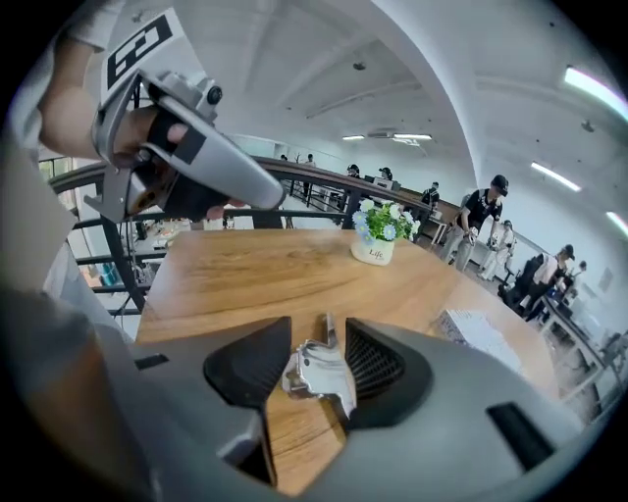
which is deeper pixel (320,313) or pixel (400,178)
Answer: pixel (400,178)
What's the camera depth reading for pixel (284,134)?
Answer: ~465 cm
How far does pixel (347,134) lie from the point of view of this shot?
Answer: ~494 cm
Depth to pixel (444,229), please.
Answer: ~379 cm
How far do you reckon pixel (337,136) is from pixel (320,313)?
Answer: ~665 cm
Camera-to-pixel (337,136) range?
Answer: ~503 cm
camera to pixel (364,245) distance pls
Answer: ~40 cm
